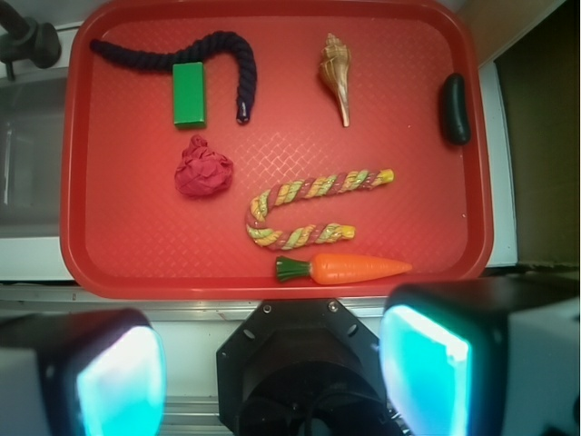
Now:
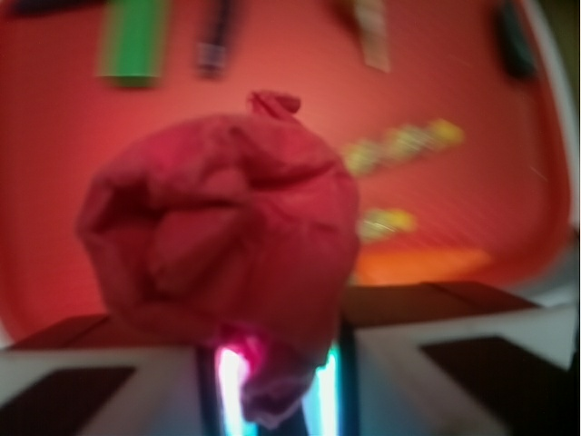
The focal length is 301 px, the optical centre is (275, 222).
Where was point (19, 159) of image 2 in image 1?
[92, 160]
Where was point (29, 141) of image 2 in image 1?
[101, 149]
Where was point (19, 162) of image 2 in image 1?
[92, 162]
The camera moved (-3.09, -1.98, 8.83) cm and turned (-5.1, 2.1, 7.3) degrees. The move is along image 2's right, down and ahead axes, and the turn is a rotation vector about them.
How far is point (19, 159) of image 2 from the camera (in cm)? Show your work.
Match in image 1: (92, 160)
Lens distortion: too large to triangulate
Depth: about 16.9 cm
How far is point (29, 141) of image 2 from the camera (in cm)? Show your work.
Match in image 1: (101, 149)
Lens distortion: too large to triangulate
Depth: about 16.9 cm
